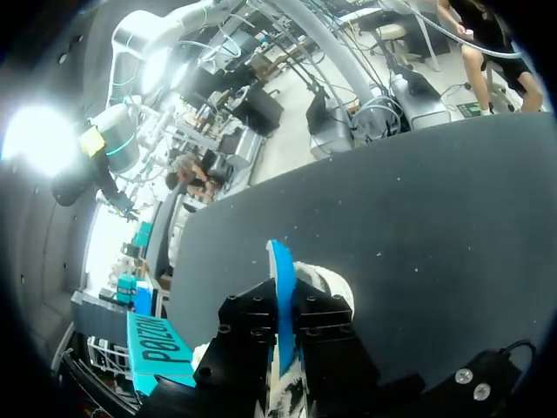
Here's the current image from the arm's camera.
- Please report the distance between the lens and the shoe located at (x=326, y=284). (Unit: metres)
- Around 0.13 meters
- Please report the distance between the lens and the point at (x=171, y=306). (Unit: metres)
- Around 0.47 meters
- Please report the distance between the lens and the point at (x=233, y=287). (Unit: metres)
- Around 0.27 meters
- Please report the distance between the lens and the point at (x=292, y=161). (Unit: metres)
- Around 1.53 meters
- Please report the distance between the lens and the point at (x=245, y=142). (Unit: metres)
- Around 1.87 meters
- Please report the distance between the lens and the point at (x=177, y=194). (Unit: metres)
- Around 1.15 meters
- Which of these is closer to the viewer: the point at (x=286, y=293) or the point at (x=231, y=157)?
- The point at (x=286, y=293)
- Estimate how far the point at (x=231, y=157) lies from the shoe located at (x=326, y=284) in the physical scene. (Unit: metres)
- Around 1.91 meters
